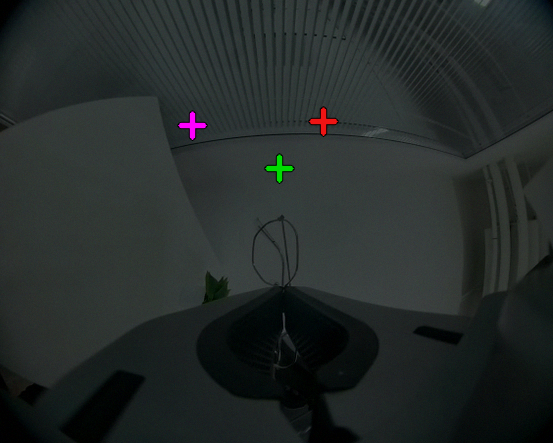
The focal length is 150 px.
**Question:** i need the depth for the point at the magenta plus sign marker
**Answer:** 461 mm

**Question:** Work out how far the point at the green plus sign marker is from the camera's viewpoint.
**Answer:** 619 mm

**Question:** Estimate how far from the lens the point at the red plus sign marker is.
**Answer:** 500 mm

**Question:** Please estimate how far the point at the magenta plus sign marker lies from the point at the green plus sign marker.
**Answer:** 391 mm

